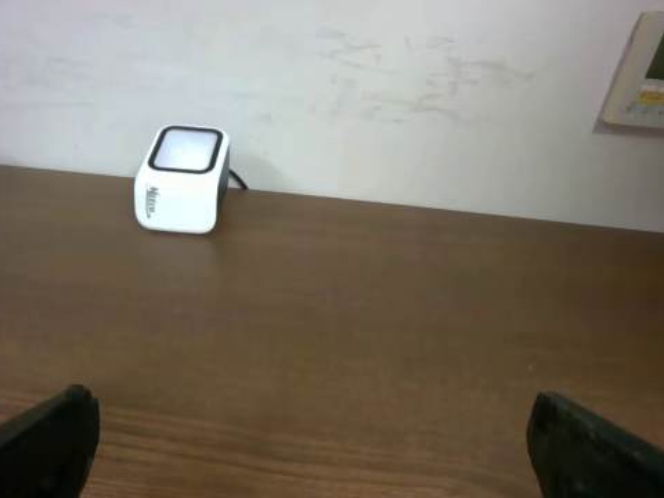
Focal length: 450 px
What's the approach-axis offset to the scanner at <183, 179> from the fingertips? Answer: 0.396 m
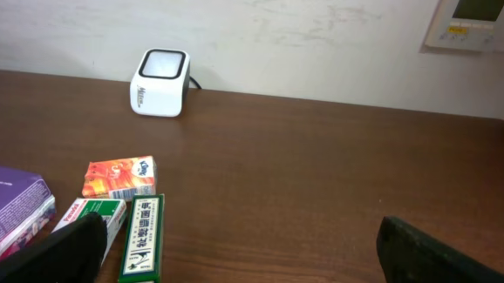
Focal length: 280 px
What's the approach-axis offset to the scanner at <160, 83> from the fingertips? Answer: 0.396 m
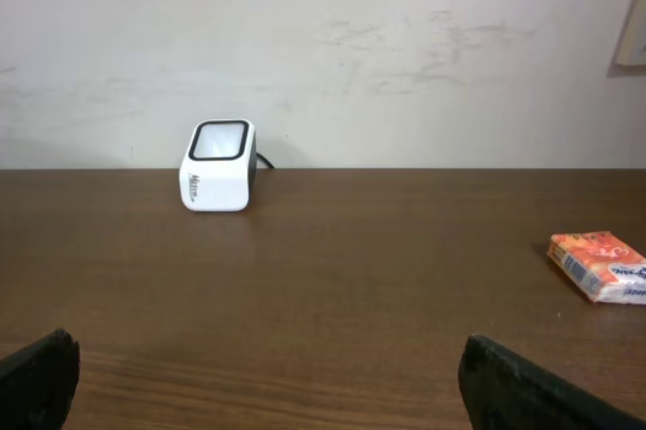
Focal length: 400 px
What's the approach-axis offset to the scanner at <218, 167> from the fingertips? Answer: 0.406 m
